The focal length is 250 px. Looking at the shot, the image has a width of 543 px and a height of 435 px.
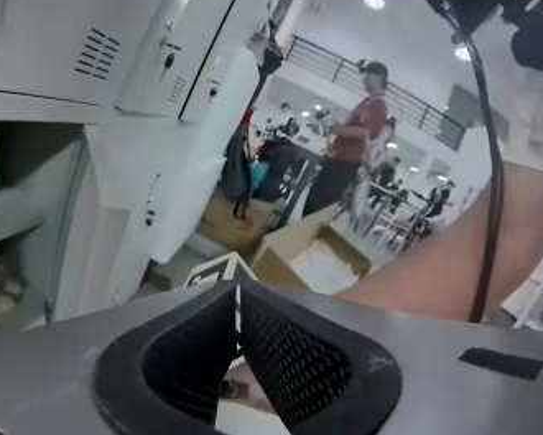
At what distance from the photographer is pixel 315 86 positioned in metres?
5.927

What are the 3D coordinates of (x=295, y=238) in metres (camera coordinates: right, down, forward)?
(0.122, 0.106, 1.301)

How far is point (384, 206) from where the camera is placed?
3.757m

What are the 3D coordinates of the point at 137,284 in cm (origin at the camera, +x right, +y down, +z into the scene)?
(-60.7, 33.3, 107.0)

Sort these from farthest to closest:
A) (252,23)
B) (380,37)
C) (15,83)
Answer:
(380,37)
(252,23)
(15,83)

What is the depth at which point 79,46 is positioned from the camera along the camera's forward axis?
19.9cm

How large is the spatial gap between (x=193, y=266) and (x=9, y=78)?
1.340 m

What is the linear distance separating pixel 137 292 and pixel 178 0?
3.990 feet

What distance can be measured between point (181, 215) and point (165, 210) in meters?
0.121

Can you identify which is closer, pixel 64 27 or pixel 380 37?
pixel 64 27

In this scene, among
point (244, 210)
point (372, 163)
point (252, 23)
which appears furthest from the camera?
point (372, 163)

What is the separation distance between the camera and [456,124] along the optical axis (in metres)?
5.898

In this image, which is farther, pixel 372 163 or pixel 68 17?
pixel 372 163

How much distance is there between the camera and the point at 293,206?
205.9cm

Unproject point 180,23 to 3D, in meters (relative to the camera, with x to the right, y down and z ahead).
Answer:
(-0.170, -0.370, 0.364)

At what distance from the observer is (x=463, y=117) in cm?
578.2

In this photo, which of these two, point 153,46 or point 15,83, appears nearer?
point 15,83

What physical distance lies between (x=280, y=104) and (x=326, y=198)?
4.902 meters

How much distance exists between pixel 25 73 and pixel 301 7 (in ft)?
23.226

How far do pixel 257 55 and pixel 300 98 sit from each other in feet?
15.994

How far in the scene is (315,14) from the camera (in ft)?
16.950

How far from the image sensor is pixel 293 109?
241.21 inches

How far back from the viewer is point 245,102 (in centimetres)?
127.5
